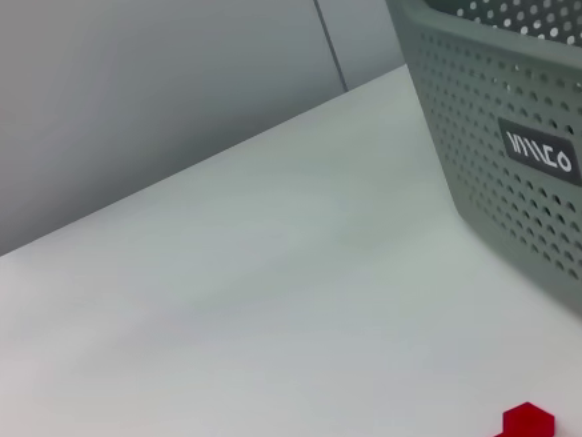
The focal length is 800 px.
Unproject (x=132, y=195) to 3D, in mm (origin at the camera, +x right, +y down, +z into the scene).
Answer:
(-150, -22, 763)

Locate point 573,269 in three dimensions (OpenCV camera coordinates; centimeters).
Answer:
(13.2, 2.4, 38.0)

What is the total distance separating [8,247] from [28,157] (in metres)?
0.096

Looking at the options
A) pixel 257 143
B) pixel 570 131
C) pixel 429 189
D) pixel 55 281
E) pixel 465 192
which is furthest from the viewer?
pixel 257 143

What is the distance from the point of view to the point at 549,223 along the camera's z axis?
37.3 centimetres

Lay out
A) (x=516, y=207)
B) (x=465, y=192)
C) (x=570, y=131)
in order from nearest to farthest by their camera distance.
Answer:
(x=570, y=131) < (x=516, y=207) < (x=465, y=192)

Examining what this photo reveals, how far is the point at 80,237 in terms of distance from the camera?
716mm

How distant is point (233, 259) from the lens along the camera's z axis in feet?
1.913

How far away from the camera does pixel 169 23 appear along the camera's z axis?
2.519 feet

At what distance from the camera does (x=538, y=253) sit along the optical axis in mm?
402

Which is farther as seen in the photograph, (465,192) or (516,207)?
(465,192)

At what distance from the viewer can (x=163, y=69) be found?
0.783 metres

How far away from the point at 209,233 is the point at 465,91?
289 mm

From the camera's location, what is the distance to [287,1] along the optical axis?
786 mm

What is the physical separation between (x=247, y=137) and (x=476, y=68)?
479 mm

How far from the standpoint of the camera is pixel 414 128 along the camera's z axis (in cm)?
66.0

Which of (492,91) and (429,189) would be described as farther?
(429,189)

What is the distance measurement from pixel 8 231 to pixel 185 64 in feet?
0.794

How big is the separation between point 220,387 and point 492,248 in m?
0.177

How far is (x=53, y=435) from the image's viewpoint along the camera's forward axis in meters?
0.482

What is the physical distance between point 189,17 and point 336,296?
385 millimetres

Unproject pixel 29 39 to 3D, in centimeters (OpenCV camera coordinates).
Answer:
(-24.1, -16.6, 74.4)

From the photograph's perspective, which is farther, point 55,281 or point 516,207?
point 55,281
